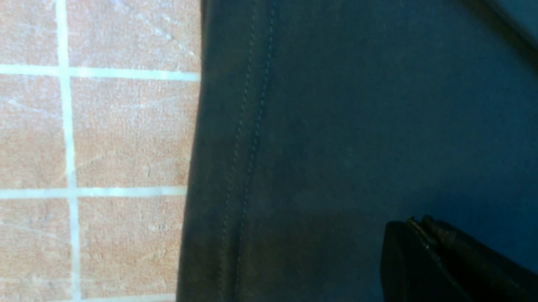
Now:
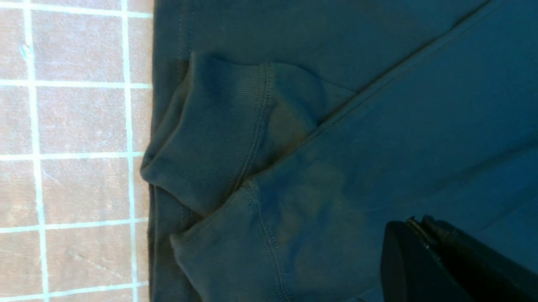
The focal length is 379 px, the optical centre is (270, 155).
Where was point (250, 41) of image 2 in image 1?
out of view
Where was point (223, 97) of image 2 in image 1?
out of view
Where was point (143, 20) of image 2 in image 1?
out of view
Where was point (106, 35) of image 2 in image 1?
out of view
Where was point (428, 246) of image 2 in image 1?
on the gripper
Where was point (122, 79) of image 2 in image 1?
out of view
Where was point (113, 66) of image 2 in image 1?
out of view
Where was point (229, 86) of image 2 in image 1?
out of view
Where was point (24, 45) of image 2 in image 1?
out of view
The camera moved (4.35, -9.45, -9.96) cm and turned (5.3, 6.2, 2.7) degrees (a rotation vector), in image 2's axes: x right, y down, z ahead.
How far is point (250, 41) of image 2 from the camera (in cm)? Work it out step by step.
In image 1: out of view, so can't triangulate
Depth by eye: about 23.5 cm
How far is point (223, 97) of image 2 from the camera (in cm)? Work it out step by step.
In image 1: out of view, so can't triangulate
Depth by eye: about 23.0 cm
